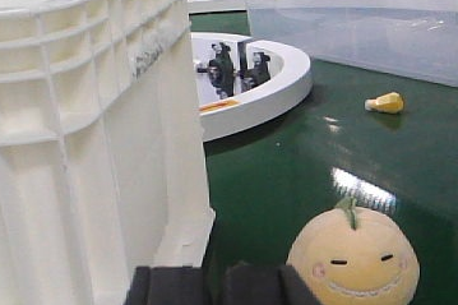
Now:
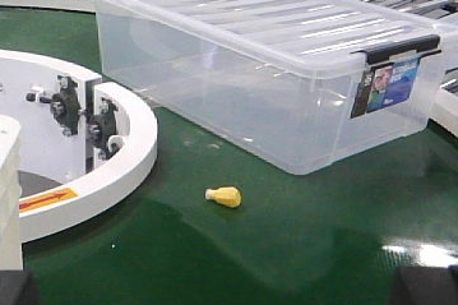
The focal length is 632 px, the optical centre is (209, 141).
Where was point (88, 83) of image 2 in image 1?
[240, 44]
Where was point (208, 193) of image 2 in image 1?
[368, 103]
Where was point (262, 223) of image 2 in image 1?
[428, 120]
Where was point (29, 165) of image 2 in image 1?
hidden
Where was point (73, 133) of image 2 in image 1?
[229, 97]
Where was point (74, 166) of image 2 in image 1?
hidden
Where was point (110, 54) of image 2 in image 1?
[259, 23]
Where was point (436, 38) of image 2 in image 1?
out of view
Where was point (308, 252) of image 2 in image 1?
out of view
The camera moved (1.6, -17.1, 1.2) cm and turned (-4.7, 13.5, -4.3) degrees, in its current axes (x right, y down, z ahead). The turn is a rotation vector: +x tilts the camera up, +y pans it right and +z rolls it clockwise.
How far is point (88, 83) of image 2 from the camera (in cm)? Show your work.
Match in image 1: (240, 44)
Lens distortion: small
Without the rotation = (240, 44) rotated by (4.7, -13.5, 4.3) degrees = (99, -15)
Shift in y = -15 - 83 = -98 px
Pixels from centre = -15 - 141 = -156 px
Depth = (focal length · move down - pixels from centre · move ahead) / shift = (632 · (-17.1) - (-156) · 1.2) / (-98) = (-10807.2 - (-187.2)) / (-98) = -10620 / (-98) = 108.4 cm
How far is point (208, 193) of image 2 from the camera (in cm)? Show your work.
Match in image 1: (368, 103)
Lens distortion: small
Without the rotation = (368, 103) rotated by (4.7, -13.5, 4.3) degrees = (221, 59)
Shift in y = 59 - 193 = -134 px
Pixels from centre = 59 - 141 = -82 px
Depth = (focal length · move down - pixels from centre · move ahead) / shift = (632 · (-17.1) - (-82) · 1.2) / (-134) = (-10807.2 - (-98.4)) / (-134) = -10708.8 / (-134) = 79.9 cm
